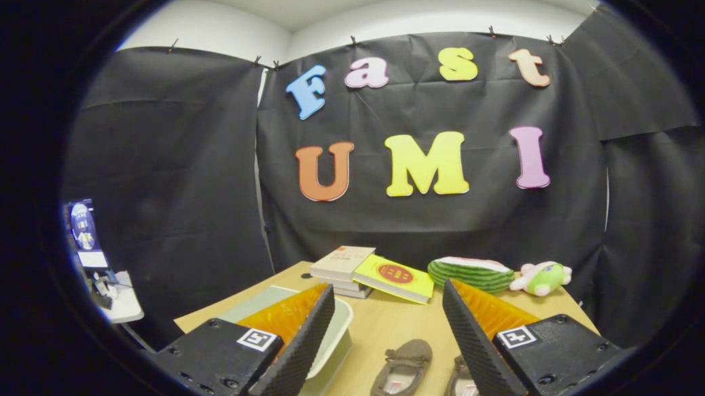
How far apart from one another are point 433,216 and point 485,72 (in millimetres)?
849

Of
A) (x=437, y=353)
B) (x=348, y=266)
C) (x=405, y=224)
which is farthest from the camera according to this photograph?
(x=405, y=224)

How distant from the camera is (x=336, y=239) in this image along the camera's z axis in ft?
3.433

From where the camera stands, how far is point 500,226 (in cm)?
75.6

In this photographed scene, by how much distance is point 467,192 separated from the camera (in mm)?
813

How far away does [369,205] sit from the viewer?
3.221 feet

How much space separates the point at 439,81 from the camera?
0.838 meters

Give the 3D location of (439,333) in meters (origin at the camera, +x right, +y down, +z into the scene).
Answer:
(0.211, 0.416, 0.436)

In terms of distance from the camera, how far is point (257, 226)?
120.4cm

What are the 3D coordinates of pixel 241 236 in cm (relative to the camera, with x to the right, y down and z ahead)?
(-64.2, 24.7, 111.5)

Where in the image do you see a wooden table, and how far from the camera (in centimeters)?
(386,328), 49.9 centimeters

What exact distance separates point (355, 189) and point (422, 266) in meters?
0.505

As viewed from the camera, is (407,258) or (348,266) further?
(407,258)

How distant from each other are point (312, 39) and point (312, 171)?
50.17 inches

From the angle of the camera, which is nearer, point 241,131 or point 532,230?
point 532,230

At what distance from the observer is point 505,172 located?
725 millimetres

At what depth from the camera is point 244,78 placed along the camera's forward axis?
1.045 m

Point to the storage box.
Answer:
(335,342)

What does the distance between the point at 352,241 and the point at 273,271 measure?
2.102 ft
